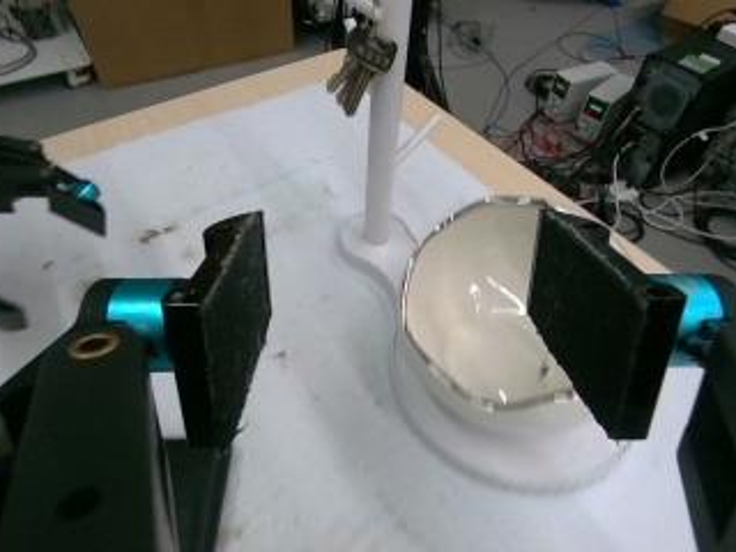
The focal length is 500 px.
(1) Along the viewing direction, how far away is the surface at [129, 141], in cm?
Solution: 52.4 cm.
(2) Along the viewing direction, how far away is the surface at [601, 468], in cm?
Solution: 28.8 cm.
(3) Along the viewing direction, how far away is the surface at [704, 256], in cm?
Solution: 131.2 cm.
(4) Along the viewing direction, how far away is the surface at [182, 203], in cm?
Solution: 44.0 cm.
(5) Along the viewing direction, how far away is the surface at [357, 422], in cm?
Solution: 31.4 cm.
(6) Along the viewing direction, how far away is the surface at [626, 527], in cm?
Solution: 27.8 cm.
